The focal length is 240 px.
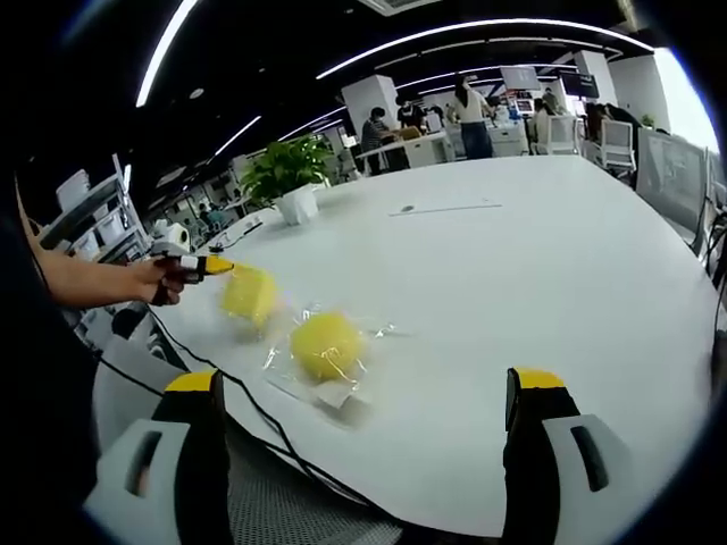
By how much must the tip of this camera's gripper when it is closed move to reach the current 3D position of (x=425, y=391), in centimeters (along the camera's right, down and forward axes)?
(4.7, 6.3, 7.6)

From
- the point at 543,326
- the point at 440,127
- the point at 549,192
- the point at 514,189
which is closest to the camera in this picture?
the point at 543,326

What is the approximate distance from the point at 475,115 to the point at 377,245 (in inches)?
101.23

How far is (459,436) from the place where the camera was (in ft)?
0.500

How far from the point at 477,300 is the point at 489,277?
0.158ft

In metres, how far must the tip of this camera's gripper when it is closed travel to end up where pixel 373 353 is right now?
0.146

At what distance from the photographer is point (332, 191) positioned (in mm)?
1234

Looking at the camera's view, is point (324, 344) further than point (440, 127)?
No

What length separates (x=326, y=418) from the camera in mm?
209

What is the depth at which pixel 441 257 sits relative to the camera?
38.6 centimetres

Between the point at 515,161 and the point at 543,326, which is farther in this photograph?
the point at 515,161

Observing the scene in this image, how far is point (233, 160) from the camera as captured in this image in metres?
5.342

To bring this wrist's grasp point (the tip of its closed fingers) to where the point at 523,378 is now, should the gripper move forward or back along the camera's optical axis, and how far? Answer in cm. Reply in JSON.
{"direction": "back", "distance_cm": 5.0}

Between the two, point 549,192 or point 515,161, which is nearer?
point 549,192

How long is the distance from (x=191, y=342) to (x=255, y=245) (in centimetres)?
51.1

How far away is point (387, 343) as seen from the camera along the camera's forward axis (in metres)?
0.273

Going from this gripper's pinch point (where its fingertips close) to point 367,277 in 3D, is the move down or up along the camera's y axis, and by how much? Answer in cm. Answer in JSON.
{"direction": "up", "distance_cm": 3.9}

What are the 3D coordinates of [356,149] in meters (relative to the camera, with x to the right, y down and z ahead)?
(-0.223, -2.940, 5.397)

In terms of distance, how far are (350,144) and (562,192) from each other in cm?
582.5

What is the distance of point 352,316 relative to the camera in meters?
0.337

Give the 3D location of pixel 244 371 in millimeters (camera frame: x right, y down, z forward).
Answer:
(-178, 154, 299)

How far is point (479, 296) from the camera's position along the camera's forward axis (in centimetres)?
28.1

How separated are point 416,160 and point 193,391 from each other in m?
3.399

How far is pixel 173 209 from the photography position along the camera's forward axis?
15.601 ft

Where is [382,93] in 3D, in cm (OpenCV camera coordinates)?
(40.1, -410.0, 451.8)

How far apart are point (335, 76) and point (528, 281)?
18.518 ft

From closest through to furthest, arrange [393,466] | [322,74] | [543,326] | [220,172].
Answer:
[393,466] → [543,326] → [322,74] → [220,172]
